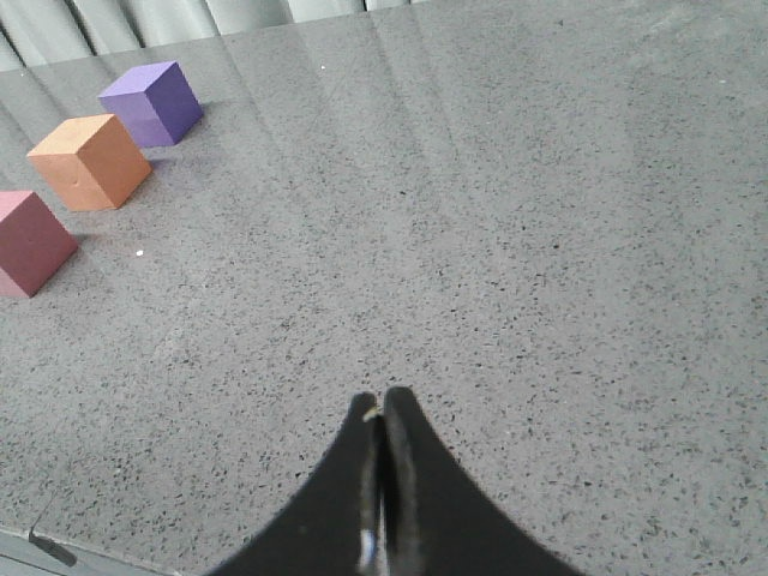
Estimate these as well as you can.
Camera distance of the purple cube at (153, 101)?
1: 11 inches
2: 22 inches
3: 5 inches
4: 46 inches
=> 2
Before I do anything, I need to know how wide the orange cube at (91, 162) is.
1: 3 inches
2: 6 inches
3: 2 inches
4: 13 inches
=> 1
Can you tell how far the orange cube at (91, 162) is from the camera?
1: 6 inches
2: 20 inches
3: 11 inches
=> 2
